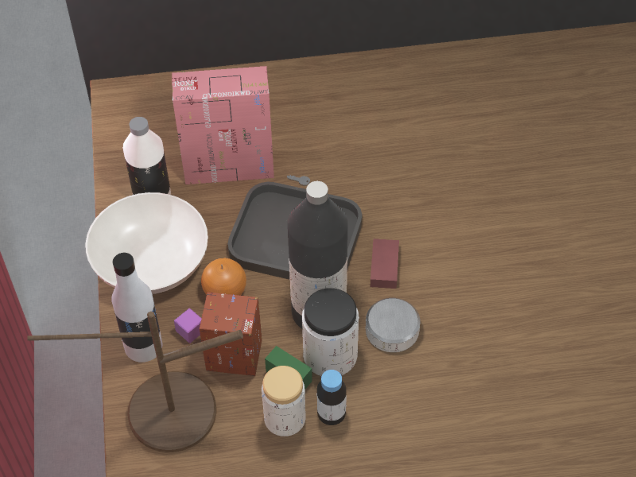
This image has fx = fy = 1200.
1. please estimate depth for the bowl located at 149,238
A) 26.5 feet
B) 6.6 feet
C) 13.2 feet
B
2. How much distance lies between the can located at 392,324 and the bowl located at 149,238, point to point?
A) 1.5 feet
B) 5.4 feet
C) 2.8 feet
A
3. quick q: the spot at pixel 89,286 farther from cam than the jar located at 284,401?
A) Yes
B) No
A
